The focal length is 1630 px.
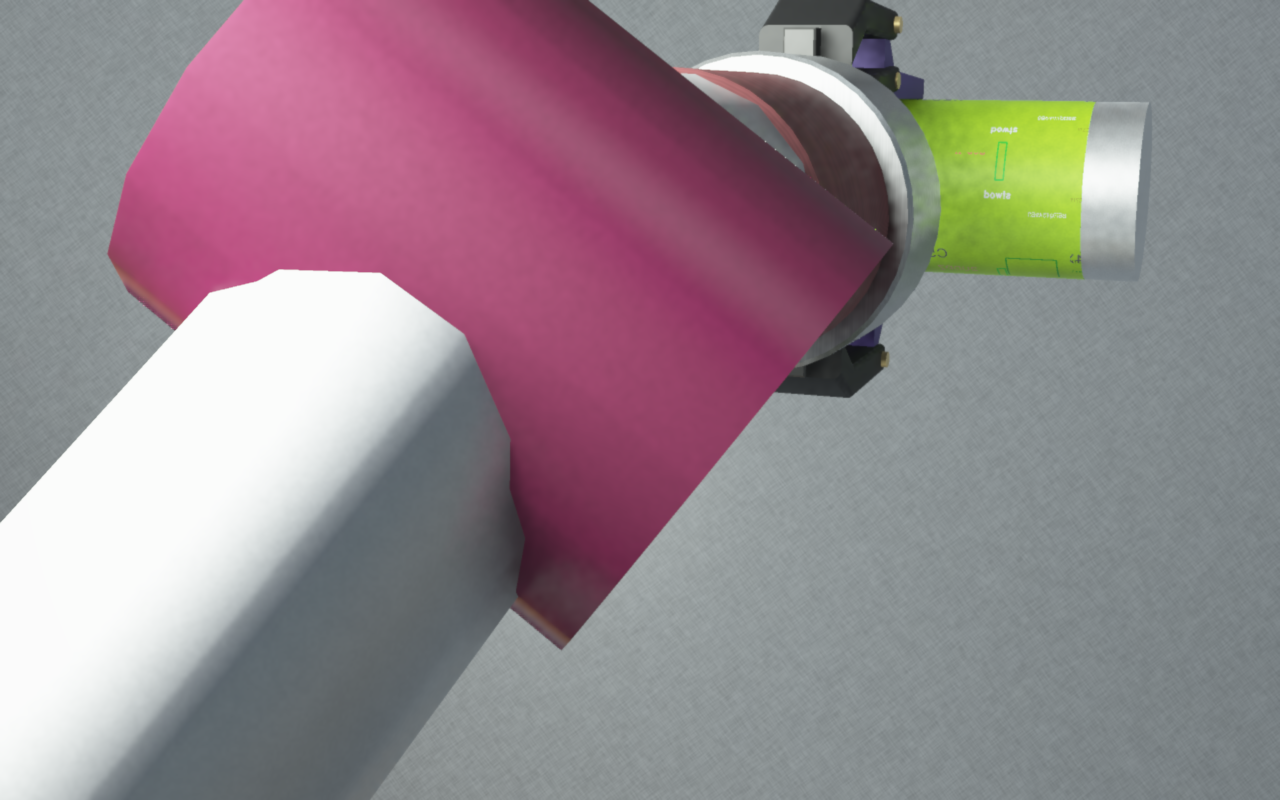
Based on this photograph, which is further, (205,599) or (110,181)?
(110,181)

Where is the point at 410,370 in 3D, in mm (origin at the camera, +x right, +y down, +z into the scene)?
(-30, -4, 214)

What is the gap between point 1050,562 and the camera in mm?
1438

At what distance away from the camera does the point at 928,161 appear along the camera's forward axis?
386 mm

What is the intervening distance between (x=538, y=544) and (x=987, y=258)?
0.291 m

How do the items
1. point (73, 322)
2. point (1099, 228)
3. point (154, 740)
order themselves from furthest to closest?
point (73, 322) > point (1099, 228) > point (154, 740)

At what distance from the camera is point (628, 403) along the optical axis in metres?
0.214

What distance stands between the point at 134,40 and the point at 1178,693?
109.8 centimetres

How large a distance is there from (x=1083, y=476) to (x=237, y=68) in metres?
1.310

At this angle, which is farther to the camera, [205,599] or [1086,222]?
[1086,222]

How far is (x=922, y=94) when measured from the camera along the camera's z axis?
498 millimetres

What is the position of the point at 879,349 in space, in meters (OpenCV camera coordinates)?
(0.068, -0.014, 0.460)

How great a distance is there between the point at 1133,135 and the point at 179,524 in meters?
0.338

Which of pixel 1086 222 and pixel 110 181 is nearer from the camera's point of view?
pixel 1086 222

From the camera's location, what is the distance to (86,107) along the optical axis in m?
1.473

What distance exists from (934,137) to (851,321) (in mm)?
128

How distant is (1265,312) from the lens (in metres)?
1.456

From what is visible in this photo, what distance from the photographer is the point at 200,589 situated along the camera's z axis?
19.9 cm

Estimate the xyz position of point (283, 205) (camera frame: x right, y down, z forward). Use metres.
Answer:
(-0.048, -0.026, 0.219)

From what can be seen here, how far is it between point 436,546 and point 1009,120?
0.312 meters

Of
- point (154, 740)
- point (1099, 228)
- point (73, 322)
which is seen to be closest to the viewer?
point (154, 740)

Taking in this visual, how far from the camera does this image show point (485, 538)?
0.220m

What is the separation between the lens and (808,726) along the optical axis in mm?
1426
